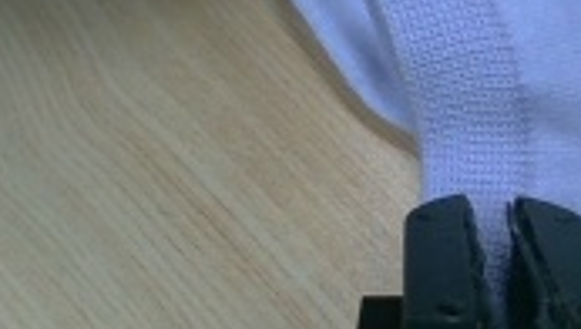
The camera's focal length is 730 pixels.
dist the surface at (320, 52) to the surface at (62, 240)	0.057 m.
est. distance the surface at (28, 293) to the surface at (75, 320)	0.011 m.
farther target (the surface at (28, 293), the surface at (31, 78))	The surface at (31, 78).
